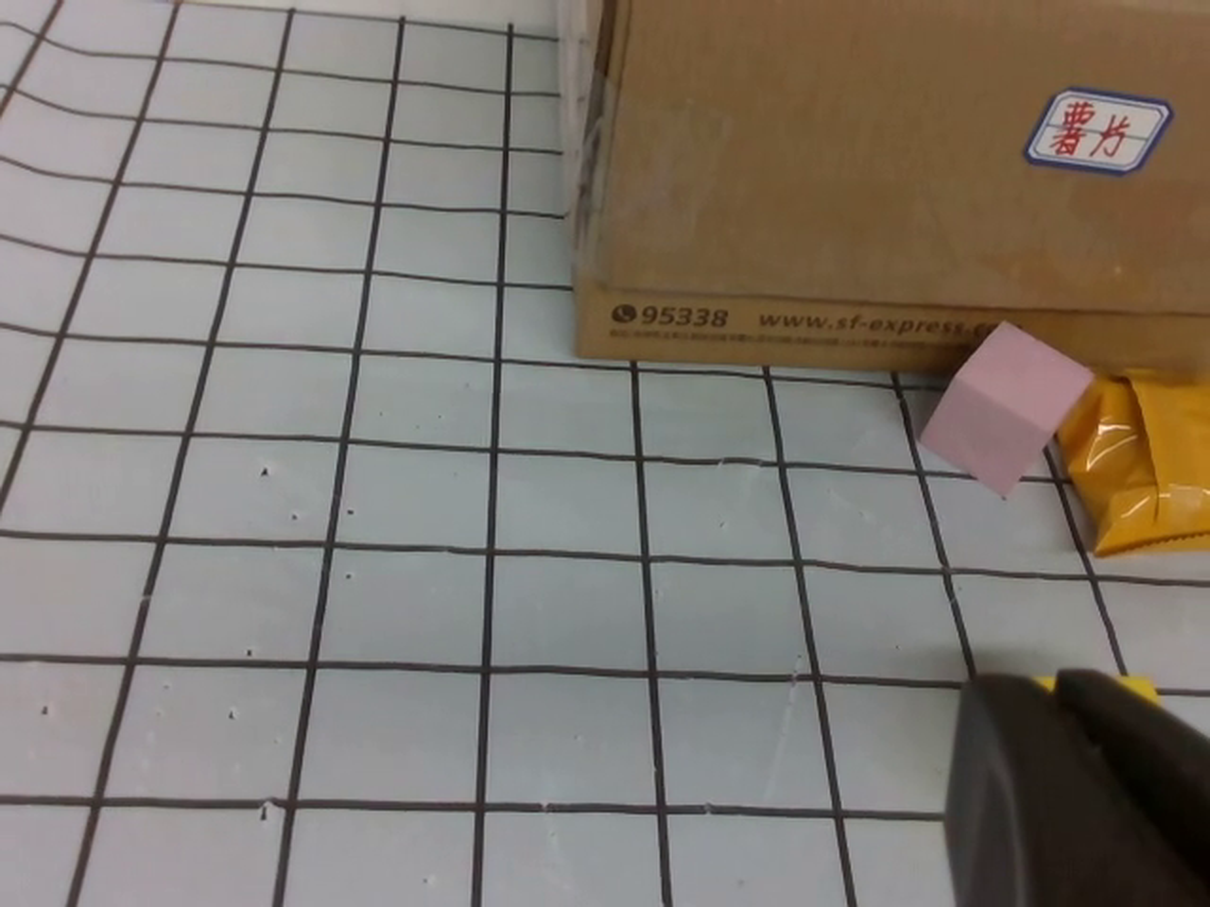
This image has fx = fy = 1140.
If this photo were rotated 90 degrees counterclockwise, would the pink cube @ (1014, 392) end up nearer the bottom or top?

top

Would turning the camera to the right make the pink cube @ (1014, 392) drift toward the edge of the frame?

no

